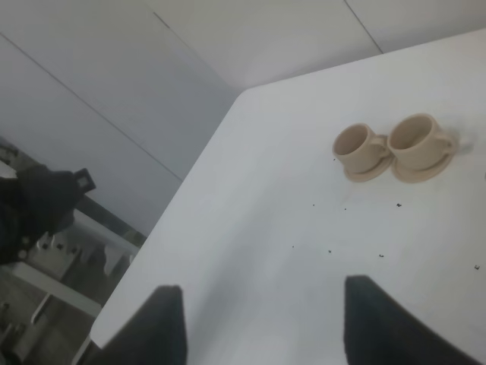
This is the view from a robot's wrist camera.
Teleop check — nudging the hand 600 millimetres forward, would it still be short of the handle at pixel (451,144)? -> No
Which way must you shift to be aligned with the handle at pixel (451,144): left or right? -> Right
